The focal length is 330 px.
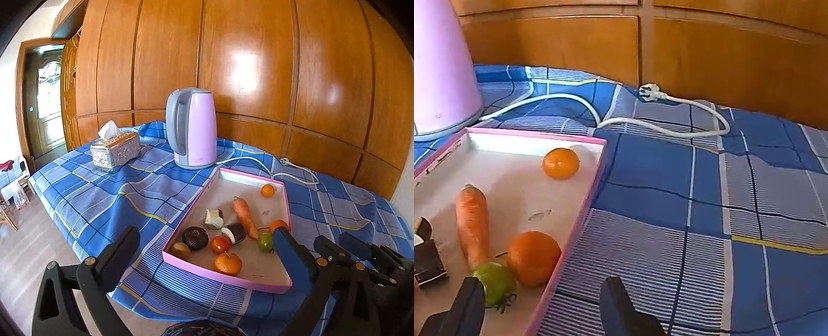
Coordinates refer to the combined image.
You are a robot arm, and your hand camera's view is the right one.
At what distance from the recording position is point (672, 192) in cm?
35.2

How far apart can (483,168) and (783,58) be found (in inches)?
19.99

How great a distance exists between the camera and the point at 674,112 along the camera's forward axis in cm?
49.5

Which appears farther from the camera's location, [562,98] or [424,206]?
[562,98]

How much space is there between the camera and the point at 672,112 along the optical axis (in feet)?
1.63

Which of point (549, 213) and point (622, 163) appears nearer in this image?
point (549, 213)

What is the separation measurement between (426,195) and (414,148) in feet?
0.49

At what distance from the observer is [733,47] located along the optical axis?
51.6 cm

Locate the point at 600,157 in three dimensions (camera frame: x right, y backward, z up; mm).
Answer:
(-20, -338, 11)

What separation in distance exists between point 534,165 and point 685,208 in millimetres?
176

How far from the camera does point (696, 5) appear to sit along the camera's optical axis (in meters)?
0.49

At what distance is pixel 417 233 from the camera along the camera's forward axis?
0.23 metres

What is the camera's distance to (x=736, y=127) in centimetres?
48.1

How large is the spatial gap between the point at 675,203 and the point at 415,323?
0.26m

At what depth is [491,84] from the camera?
0.59 meters

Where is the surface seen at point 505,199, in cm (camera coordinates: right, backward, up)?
(-11.5, -31.7, -3.1)

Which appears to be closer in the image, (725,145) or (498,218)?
(498,218)
